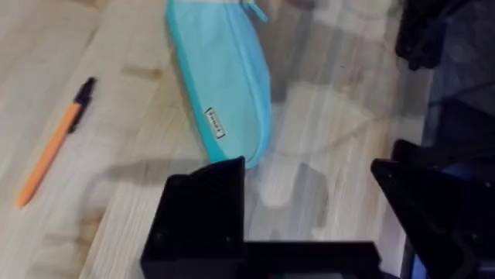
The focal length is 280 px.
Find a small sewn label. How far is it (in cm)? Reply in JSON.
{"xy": [217, 129], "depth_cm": 29.4}
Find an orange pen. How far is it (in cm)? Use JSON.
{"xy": [67, 125], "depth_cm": 29.9}
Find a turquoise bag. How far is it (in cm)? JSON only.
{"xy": [226, 76], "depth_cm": 27.4}
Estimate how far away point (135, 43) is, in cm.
33.8
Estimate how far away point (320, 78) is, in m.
0.379
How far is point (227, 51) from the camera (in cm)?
27.2
